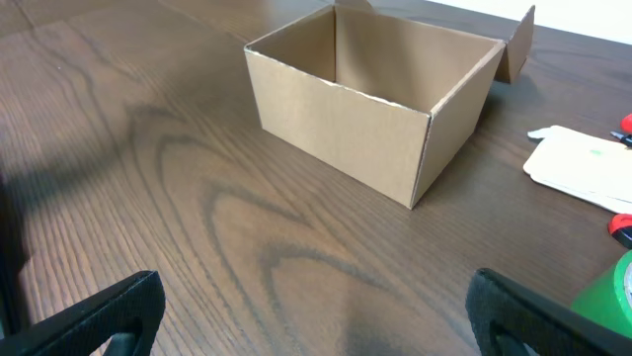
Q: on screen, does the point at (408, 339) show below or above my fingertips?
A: below
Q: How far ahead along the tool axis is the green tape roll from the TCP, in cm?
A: 6.4
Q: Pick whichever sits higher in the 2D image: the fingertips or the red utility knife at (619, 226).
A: the red utility knife at (619, 226)
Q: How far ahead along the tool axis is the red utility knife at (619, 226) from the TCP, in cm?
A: 13.5
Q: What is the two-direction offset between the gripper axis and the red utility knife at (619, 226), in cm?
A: 23.4 to the right, 6.5 down
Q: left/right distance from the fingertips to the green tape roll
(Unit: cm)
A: 16.5 to the right
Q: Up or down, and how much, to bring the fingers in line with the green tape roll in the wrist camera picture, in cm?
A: 7.1 down
